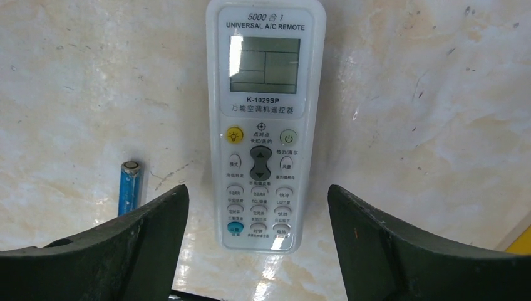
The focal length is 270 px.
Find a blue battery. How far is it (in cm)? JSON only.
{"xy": [129, 189], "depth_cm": 15.6}
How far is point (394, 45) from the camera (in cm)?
13.0
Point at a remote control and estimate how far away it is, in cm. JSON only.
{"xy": [265, 125], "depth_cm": 12.4}
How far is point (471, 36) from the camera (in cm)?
12.8
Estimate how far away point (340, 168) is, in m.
0.157
